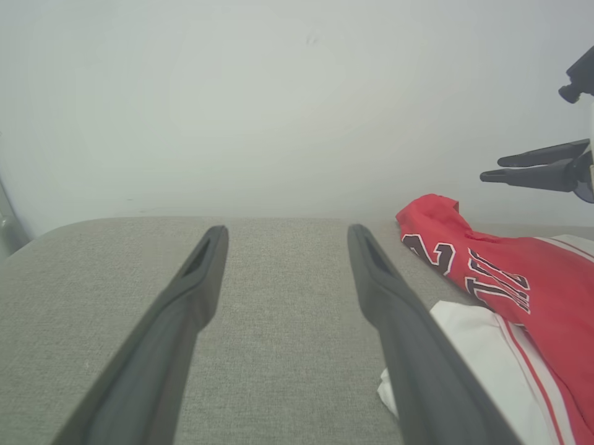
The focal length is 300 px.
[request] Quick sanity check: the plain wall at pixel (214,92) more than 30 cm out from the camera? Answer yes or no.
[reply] yes
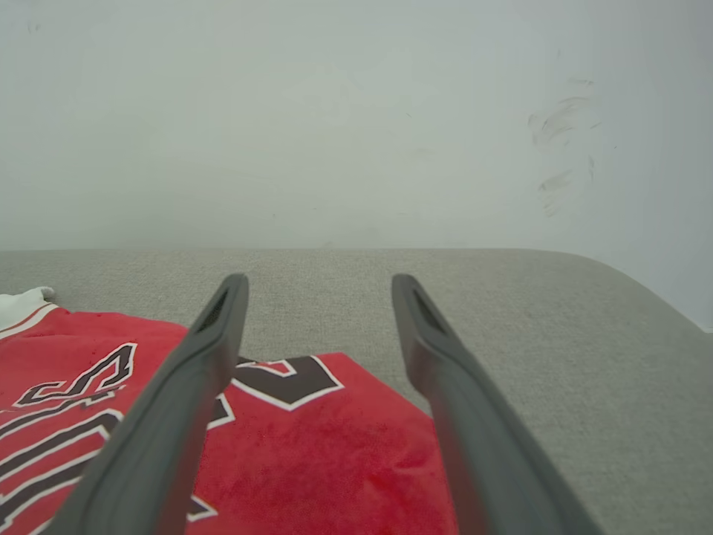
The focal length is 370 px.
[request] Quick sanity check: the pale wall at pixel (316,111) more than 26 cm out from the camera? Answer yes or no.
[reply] yes
